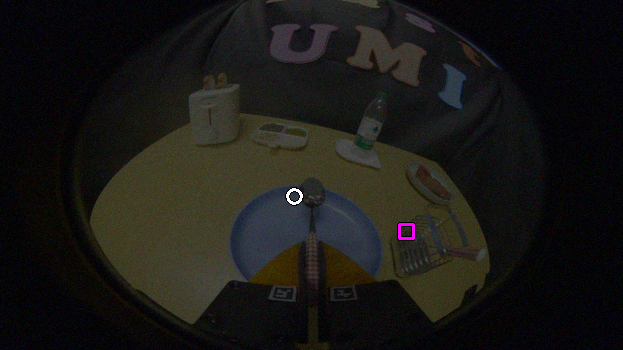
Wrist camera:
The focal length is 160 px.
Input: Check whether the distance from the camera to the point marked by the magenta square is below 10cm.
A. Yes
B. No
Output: B
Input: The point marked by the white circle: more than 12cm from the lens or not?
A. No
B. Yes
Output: B
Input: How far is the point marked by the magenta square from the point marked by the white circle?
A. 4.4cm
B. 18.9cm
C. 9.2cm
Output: B
